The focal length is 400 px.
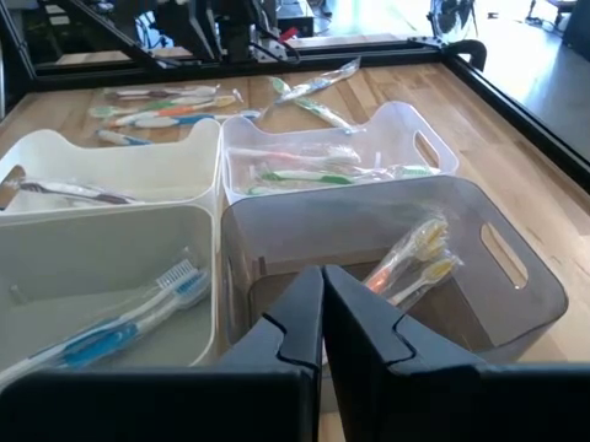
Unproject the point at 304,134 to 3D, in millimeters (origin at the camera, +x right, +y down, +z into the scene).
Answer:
(11, -107, 498)

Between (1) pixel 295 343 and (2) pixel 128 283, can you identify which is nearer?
(1) pixel 295 343

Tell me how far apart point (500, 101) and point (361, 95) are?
19.8cm

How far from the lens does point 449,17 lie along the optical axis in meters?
2.782

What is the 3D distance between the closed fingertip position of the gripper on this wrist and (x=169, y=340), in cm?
22.1

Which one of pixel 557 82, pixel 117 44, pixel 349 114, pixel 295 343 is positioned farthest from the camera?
pixel 557 82

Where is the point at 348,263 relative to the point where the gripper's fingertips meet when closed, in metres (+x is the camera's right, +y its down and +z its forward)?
(0.038, 0.019, 0.247)

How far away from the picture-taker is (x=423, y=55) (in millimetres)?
708

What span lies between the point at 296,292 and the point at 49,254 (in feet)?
0.945

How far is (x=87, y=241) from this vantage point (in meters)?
0.302

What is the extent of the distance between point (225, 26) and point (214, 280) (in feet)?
1.795

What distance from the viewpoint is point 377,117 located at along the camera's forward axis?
0.429 meters

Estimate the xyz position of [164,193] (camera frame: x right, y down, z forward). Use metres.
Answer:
(-0.141, -0.030, 0.430)

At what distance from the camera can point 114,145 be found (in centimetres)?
52.0

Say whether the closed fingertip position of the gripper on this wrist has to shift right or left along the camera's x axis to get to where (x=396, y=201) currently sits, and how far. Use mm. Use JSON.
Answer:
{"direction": "right", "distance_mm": 73}

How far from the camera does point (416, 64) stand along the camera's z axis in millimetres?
714

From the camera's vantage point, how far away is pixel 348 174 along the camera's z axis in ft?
1.502

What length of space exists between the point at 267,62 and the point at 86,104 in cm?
29.9

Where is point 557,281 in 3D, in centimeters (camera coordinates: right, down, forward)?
(15.3, 3.6, 23.5)

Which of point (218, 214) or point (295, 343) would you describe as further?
point (218, 214)

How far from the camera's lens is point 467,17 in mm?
2838

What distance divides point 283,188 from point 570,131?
227.6 cm

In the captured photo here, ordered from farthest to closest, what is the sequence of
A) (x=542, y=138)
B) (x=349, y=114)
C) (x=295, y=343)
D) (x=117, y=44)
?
(x=117, y=44), (x=349, y=114), (x=542, y=138), (x=295, y=343)

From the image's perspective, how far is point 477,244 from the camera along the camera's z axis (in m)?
0.307

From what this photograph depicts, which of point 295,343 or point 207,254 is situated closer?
point 295,343

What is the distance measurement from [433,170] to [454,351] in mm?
339

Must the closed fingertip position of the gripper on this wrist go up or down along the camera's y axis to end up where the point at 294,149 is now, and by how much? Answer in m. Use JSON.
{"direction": "up", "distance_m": 0.106}
